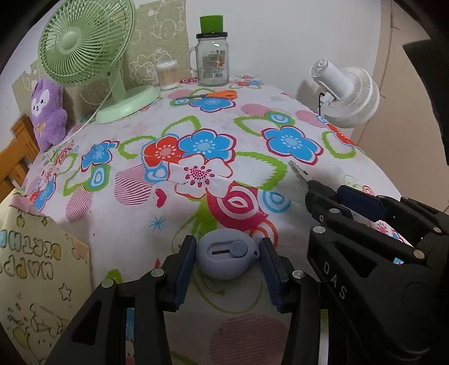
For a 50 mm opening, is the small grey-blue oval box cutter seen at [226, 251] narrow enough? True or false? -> True
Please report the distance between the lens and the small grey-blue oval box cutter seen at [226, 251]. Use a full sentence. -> The camera is separated from the small grey-blue oval box cutter seen at [226, 251] by 11.3 cm.
